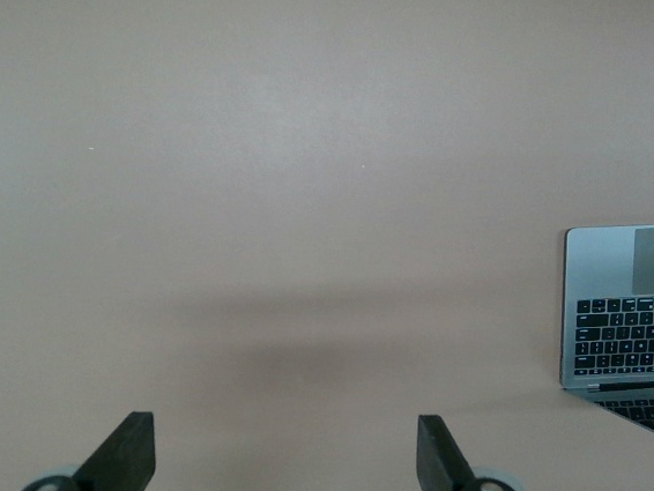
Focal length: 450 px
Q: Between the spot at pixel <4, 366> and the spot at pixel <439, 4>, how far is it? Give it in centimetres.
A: 70.2cm
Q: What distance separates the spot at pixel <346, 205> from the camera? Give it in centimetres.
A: 55.0cm
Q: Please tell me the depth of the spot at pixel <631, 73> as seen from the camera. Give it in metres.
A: 0.542m
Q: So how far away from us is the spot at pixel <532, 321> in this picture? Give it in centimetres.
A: 57.3cm
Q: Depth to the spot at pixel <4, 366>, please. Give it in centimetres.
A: 56.0cm
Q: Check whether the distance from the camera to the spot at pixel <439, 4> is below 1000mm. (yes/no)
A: Yes
